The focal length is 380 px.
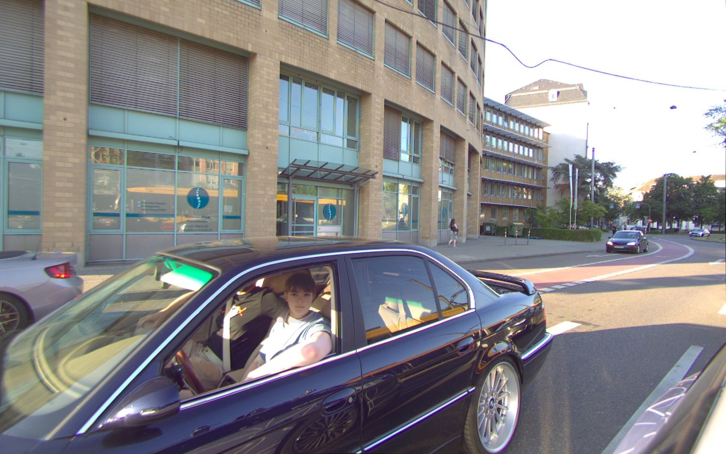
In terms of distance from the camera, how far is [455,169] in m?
25.6

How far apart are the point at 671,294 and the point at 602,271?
450 centimetres

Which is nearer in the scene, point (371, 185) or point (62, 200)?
point (62, 200)

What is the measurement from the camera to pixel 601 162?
51941 mm

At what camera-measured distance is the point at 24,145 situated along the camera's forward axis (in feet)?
36.8

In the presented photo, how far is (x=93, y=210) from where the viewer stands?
1073 centimetres

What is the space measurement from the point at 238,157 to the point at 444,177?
14.5 m

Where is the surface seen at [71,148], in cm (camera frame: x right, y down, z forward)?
(-750, -186, 980)

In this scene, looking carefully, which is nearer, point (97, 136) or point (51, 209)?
point (51, 209)

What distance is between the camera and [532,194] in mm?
56826

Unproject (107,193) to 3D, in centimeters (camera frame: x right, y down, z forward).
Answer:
(-733, -82, 1096)

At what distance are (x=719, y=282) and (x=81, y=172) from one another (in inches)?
700

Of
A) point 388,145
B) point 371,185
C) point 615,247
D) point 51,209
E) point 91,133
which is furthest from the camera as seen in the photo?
point 615,247

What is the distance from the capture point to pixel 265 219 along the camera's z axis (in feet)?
42.9

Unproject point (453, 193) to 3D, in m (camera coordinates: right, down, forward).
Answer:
(6.51, -1.93, 25.71)

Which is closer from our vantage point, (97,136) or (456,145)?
(97,136)

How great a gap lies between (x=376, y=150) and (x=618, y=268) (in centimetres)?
1042

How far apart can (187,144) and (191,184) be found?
1240mm

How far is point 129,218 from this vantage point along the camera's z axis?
37.1 ft

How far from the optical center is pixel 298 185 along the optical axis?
16.6 meters

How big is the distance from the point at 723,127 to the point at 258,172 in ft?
216

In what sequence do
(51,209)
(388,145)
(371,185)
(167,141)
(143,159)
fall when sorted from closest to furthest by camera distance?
1. (51,209)
2. (167,141)
3. (143,159)
4. (371,185)
5. (388,145)

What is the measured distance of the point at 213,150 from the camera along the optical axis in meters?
12.6
